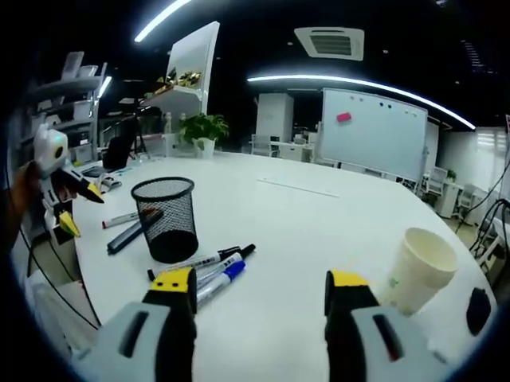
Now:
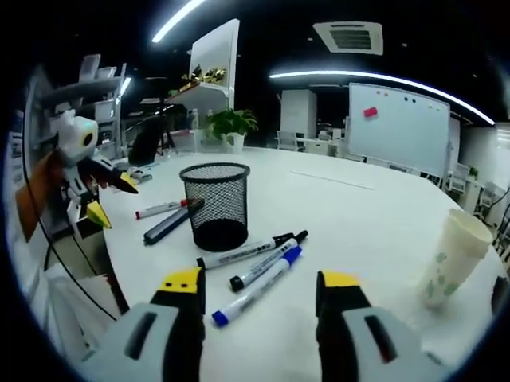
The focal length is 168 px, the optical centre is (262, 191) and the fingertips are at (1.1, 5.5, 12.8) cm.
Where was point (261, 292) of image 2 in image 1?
[199, 305]
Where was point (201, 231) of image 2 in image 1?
[152, 243]
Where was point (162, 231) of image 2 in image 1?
[122, 242]
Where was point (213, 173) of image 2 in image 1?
[161, 190]
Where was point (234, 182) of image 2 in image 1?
[180, 198]
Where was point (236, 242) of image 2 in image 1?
[186, 253]
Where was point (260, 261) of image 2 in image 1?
[202, 274]
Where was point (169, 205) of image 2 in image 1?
[131, 215]
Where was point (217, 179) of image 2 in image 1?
[163, 196]
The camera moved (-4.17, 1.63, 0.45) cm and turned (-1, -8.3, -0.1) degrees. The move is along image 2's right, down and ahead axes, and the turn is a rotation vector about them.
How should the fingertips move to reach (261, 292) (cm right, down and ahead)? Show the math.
In image 1: (199, 305)
Lens distortion: too large to triangulate
Estimated depth ≈ 14.0 cm
Right of the camera ≈ -0.1 cm
Down from the camera ≈ 9.7 cm
Offset = (right, down, depth) - fingertips = (-0.1, 9.7, 14.0) - (1.1, 5.5, 12.8) = (-1.2, 4.2, 1.2) cm
Between the fingers? no
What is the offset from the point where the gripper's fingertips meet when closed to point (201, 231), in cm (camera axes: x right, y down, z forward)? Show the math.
In image 1: (152, 243)
Lens distortion: too large to triangulate
Estimated depth ≈ 19.3 cm
Right of the camera ≈ -7.5 cm
Down from the camera ≈ 4.9 cm
Offset = (right, down, depth) - fingertips = (-7.5, 4.9, 19.3) - (1.1, 5.5, 12.8) = (-8.6, -0.6, 6.5) cm
Between the fingers? no
